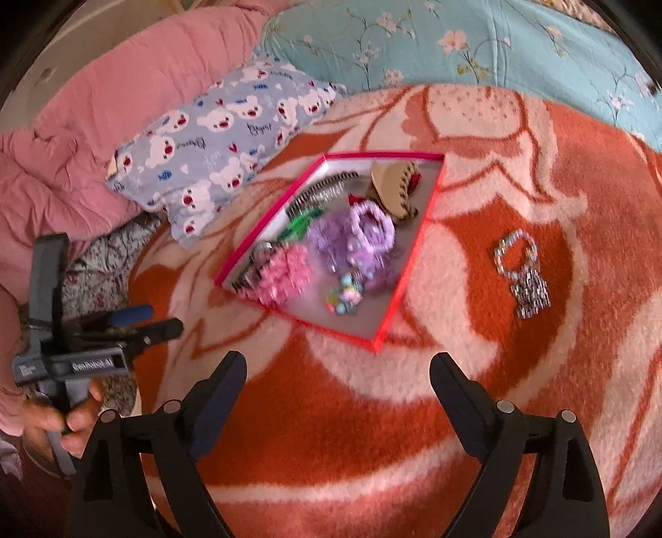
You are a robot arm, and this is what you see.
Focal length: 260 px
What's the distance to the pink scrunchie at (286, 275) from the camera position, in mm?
about 253 millimeters
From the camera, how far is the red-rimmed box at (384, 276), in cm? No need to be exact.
about 23 centimeters
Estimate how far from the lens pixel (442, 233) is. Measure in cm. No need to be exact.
about 26 centimeters
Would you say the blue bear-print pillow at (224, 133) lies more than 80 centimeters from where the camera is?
no
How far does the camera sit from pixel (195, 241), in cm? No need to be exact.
about 42 centimeters
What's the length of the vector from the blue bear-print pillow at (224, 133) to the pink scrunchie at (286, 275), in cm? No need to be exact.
about 36 centimeters
